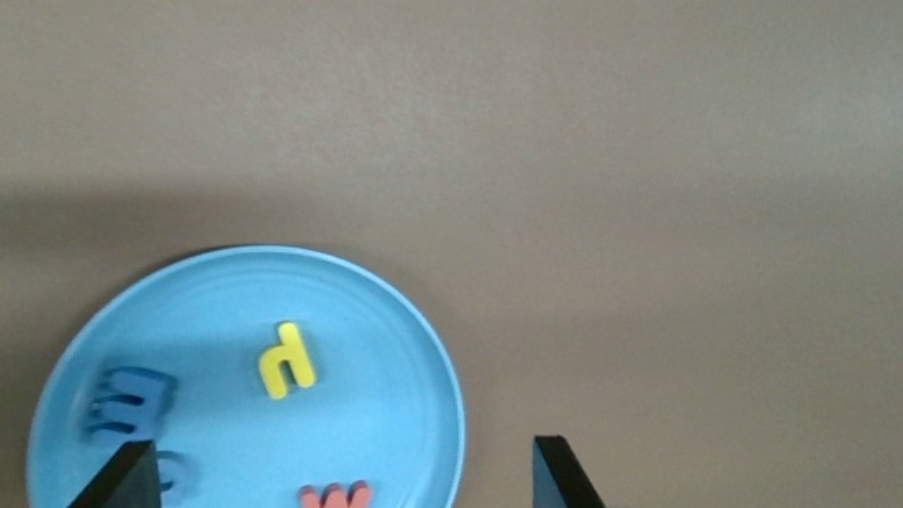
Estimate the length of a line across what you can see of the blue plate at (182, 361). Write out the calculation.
Actual span ≈ 19.4 cm
Opposite edges: (33, 426), (462, 426)
Span in pixels = 462 - 33 = 429 px
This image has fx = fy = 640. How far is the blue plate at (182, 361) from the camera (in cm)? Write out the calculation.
Depth = focal length × actual span / span in pixels = 640 × 19.4 / 429 = 28.9 cm
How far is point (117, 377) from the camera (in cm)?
28.6
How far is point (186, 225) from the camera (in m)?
0.298
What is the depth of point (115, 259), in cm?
29.2
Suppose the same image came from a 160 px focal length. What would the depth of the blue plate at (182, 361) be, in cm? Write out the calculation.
Depth = focal length × actual span / span in pixels = 160 × 19.4 / 429 = 7.2 cm
